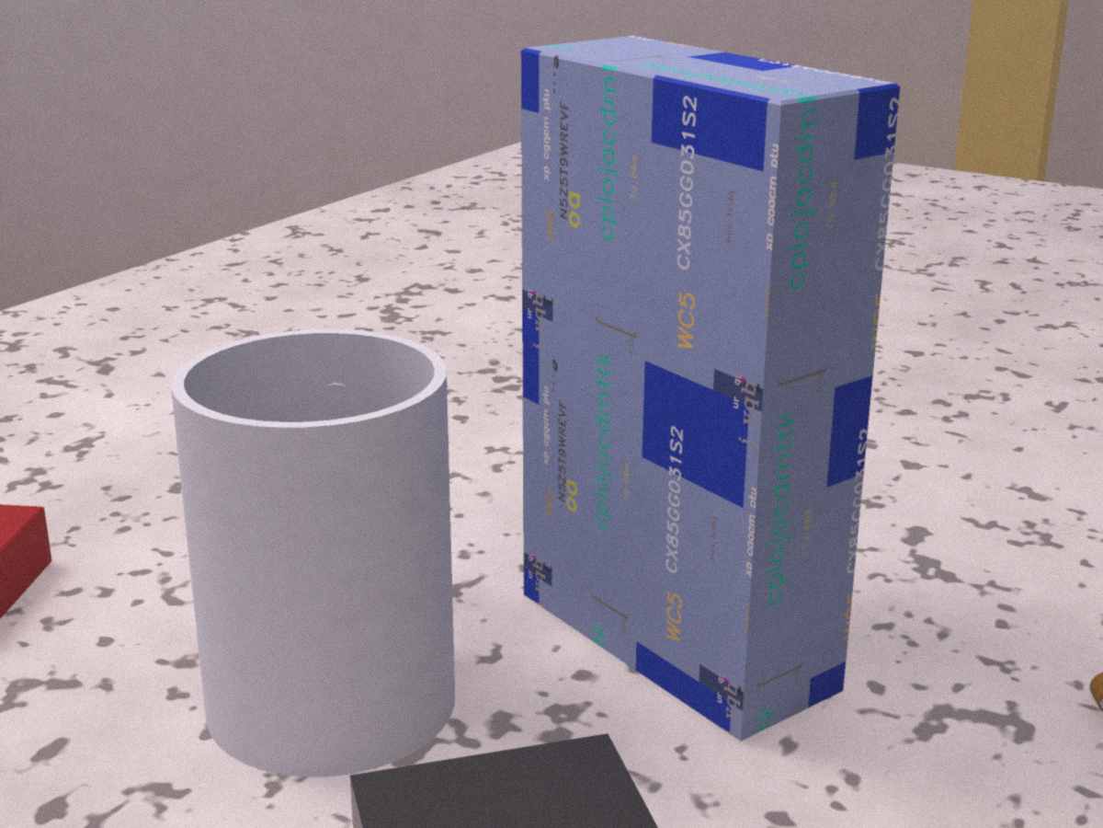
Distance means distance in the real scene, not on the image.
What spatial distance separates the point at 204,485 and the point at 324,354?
0.061 metres

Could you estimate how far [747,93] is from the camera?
32.5 centimetres

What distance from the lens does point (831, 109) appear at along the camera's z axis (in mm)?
326

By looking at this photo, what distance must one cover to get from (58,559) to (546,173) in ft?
0.690

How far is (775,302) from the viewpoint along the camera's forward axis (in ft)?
1.097

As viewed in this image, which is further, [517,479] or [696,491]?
[517,479]

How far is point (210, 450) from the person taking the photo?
1.110ft

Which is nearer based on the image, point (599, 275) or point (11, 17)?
point (599, 275)

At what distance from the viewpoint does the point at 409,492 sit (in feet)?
1.144

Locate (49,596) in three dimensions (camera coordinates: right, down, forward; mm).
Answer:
(-155, 56, 449)

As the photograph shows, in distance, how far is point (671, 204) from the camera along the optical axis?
352 mm

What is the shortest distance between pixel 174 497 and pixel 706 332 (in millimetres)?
240

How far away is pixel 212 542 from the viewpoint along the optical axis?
0.349 metres

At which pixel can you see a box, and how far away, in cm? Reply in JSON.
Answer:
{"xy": [700, 361], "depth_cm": 35.7}

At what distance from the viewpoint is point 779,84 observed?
1.101 feet

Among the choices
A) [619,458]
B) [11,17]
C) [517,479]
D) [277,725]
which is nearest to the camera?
[277,725]

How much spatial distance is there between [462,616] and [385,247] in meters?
0.404

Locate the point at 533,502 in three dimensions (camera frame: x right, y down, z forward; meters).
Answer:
(-0.005, 0.026, 0.433)
